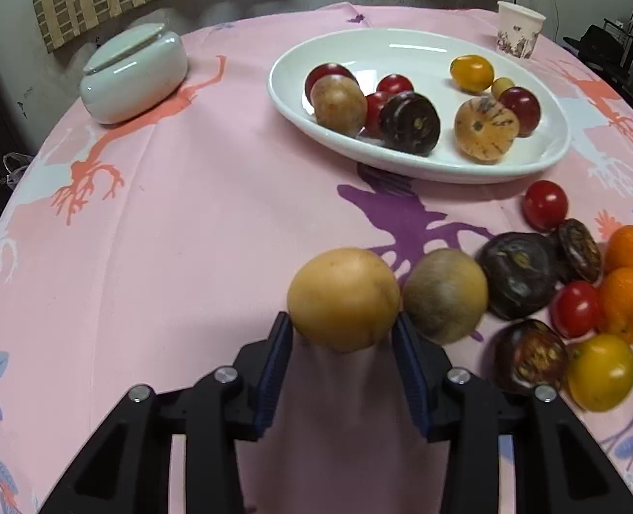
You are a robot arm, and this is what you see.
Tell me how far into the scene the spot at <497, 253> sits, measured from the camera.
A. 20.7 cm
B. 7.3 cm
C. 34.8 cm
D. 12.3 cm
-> D
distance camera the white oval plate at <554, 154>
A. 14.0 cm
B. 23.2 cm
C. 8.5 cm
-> A
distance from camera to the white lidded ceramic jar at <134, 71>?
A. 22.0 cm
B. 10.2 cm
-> A
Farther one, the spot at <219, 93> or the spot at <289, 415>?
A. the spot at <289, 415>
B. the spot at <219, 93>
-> B
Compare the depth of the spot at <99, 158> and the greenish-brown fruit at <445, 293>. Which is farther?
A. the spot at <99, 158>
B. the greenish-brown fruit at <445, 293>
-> A
